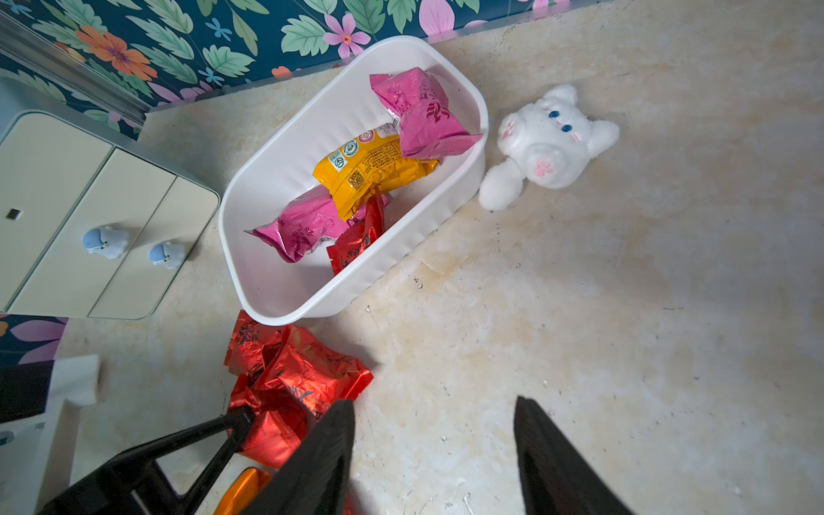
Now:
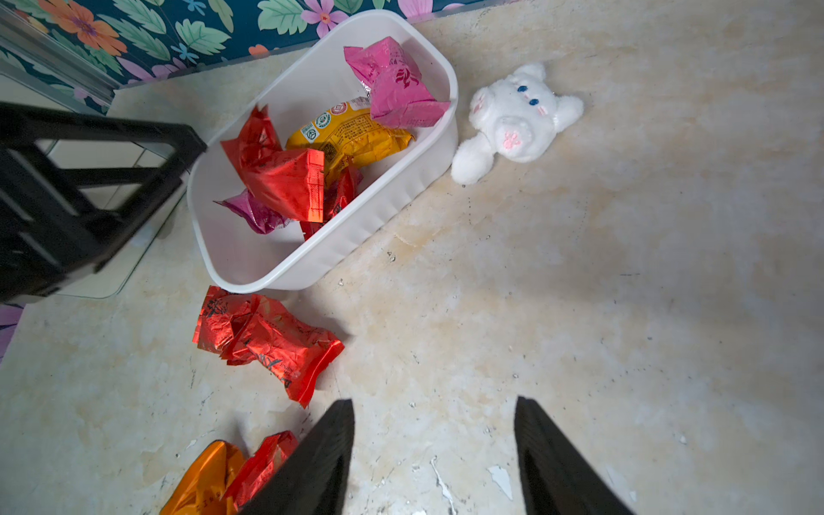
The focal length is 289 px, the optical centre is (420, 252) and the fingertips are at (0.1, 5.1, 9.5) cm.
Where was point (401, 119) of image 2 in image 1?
[431, 152]
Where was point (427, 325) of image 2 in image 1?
[457, 356]
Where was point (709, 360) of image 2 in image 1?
[765, 405]
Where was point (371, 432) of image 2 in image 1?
[402, 465]
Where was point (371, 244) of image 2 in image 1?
[397, 271]
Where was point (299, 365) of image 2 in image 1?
[329, 397]
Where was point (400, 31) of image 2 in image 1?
[426, 57]
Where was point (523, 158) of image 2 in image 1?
[555, 185]
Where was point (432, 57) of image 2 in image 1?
[460, 83]
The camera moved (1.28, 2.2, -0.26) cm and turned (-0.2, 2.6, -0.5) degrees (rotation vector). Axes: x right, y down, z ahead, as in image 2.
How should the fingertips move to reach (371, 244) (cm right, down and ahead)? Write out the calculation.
Match in image 1: (397, 271)
Lens distortion: small, but non-square pixels can throw off triangulation
Depth ≈ 27.3 cm
Right of the camera = (x - centre x) * depth / focal length = (371 - 420) * 27.3 / 289 = -4.6 cm
Down from the camera = (y - centre y) * depth / focal length = (244 - 252) * 27.3 / 289 = -0.8 cm
From the fingertips = (right, down, depth) - fingertips = (-4.6, -0.8, 27.3) - (0.1, 5.1, 9.5) = (-4.7, -5.9, 17.8) cm
If I closed now, would that point be between the fingertips? no
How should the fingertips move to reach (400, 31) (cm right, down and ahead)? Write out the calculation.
Match in image 1: (426, 57)
Lens distortion: small
Corrected for the turn = (426, 57) rotated by (0.2, -2.6, 0.5) degrees = (415, 56)
Shift in y = 56 - 31 = 25 px
Pixels from centre = 56 - 252 = -196 px
Depth = (focal length * move down - pixels from centre * move ahead) / shift = (289 * 2.2 - (-196) * (-0.26)) / 25 = (635.8 - 50.96) / 25 = 584.84 / 25 = 23.4 cm
Right of the camera ≈ -1.7 cm
Down from the camera ≈ -16.7 cm
From the fingertips = (right, down, depth) - fingertips = (-1.7, -16.7, 23.4) - (0.1, 5.1, 9.5) = (-1.8, -21.8, 13.9) cm
If I closed now, would that point be between the fingertips? no
